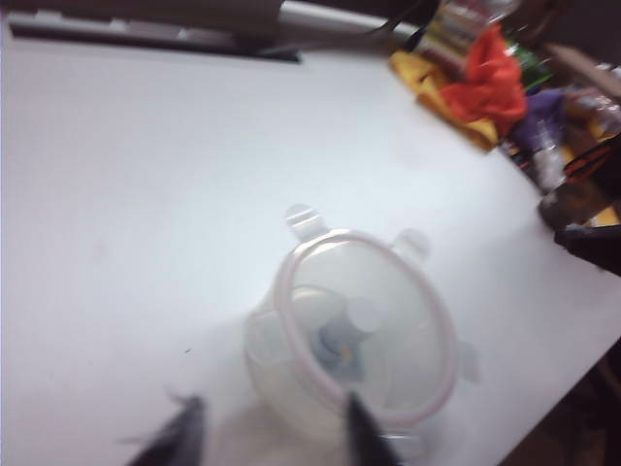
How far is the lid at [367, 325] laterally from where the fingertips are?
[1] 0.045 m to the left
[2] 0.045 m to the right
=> 2
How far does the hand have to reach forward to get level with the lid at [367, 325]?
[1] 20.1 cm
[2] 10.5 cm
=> 1
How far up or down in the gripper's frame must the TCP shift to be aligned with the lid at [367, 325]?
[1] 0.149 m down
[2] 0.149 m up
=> 1
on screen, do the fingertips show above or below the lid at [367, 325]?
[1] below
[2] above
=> 1
